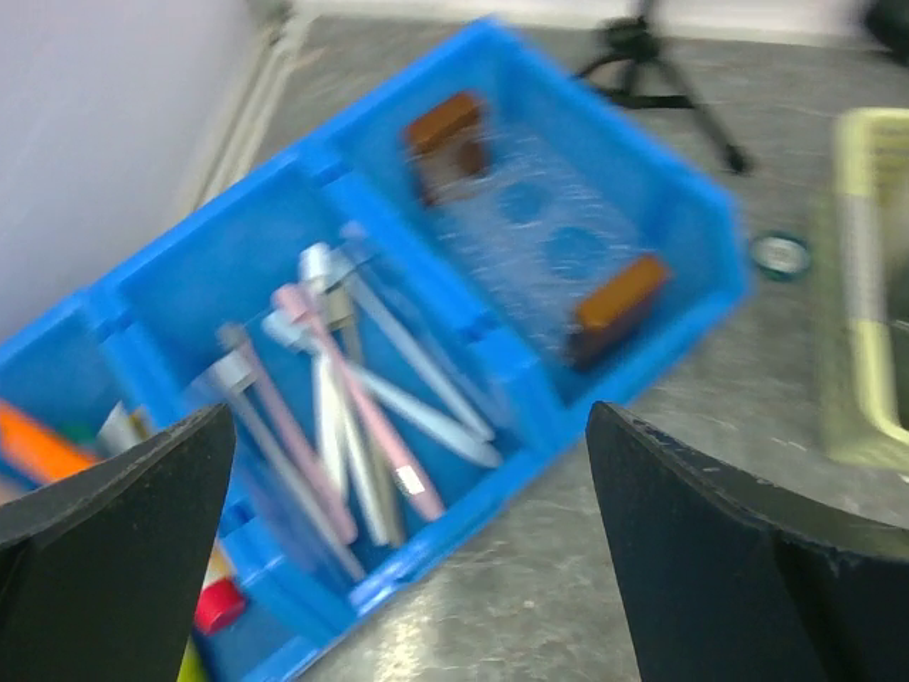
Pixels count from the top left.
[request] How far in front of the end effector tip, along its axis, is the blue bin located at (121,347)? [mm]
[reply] 132 millimetres
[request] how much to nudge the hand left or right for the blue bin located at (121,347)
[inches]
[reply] Left: 6.3 inches
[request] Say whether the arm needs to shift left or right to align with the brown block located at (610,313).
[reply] Right
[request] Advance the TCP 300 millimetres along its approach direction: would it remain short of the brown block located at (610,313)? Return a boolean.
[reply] False
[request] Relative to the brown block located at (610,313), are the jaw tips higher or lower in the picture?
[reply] Lower
